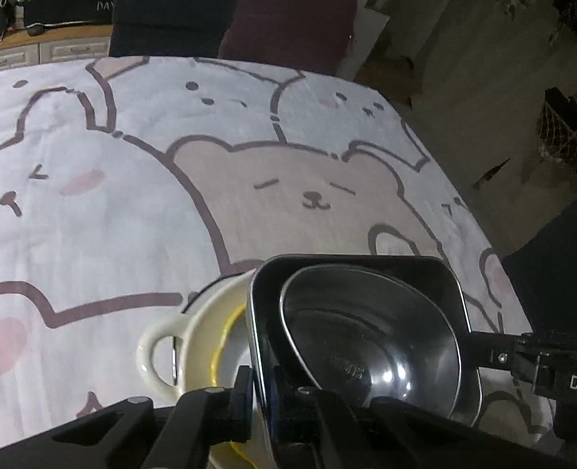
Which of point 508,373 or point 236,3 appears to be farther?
point 236,3

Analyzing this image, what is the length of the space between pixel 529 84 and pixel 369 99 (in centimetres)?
209.3

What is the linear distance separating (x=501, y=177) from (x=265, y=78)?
2.266 metres

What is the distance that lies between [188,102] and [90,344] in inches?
13.44

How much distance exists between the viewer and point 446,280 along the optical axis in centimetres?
19.3

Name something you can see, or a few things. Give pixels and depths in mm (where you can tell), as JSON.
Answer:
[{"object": "bear-and-rabbit print bedsheet", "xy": [75, 231], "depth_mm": 276}, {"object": "round stainless-steel bowl", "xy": [373, 340], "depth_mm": 186}, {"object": "loop handle", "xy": [165, 354]}]

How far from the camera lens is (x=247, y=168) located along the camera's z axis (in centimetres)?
40.3

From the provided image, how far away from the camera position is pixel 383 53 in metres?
2.754

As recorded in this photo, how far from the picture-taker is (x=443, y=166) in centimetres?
240.4

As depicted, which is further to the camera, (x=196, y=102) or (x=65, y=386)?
(x=196, y=102)

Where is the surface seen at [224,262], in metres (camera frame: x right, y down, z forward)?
(-0.058, 0.025, 0.315)

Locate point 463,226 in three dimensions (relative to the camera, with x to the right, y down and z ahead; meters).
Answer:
(0.277, -0.021, 0.514)

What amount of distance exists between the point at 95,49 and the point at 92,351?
203.6cm

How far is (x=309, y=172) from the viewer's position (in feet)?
1.448

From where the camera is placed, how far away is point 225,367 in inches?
7.63

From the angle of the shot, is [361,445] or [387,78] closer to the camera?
[361,445]

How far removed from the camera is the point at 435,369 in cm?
17.7

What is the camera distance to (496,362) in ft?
0.534
